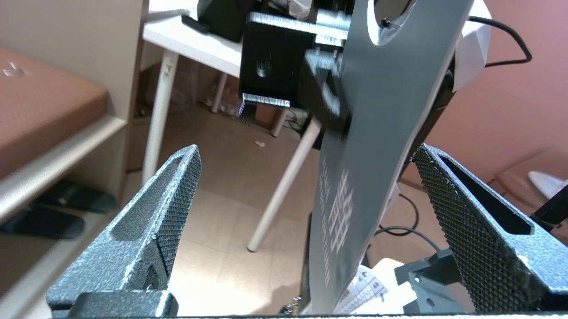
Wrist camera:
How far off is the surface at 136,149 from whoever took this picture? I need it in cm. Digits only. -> 121.4
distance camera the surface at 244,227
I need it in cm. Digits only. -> 130.4
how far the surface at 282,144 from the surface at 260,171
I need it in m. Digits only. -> 0.423
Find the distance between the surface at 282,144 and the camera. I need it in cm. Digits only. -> 204.8
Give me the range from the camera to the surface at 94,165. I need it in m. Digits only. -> 0.967
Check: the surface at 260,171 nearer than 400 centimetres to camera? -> Yes.
